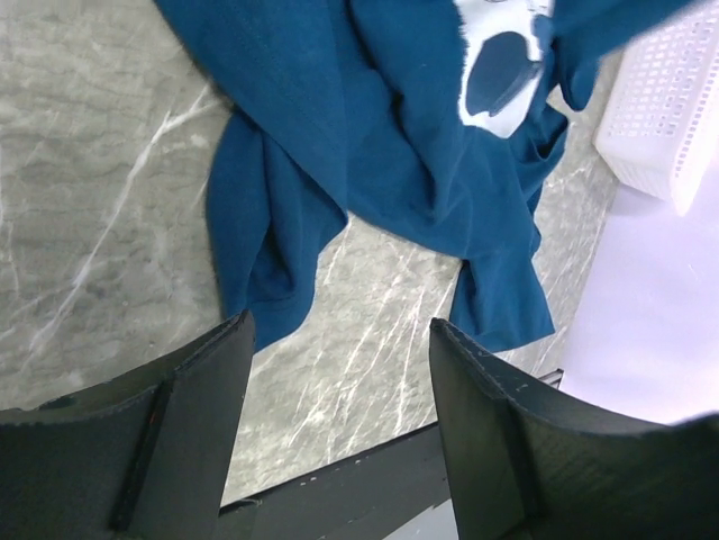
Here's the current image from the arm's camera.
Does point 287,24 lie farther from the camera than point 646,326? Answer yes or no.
no
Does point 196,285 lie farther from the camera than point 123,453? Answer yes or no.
yes
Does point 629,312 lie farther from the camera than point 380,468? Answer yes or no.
yes
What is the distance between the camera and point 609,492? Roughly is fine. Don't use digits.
five centimetres
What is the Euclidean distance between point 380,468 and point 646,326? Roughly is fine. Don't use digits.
fifty-eight centimetres
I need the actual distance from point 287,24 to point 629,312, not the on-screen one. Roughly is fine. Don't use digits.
seventy-seven centimetres
